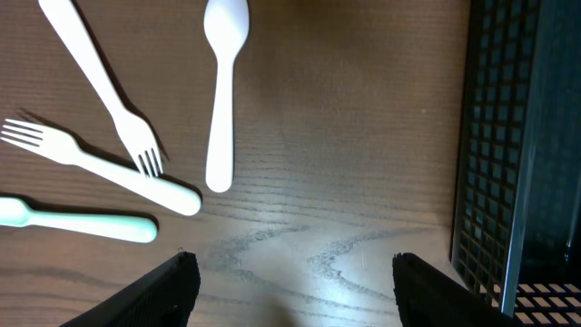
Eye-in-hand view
[request] Sideways bump of the pale handle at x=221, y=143 with the gripper: leading edge is right or left, camera view?
(a) right (b) left
[reply] b
[request] Hand placement for shoving the pale handle away from the gripper: left or right side of it, from the camera's view?
(a) left (b) right
[reply] b
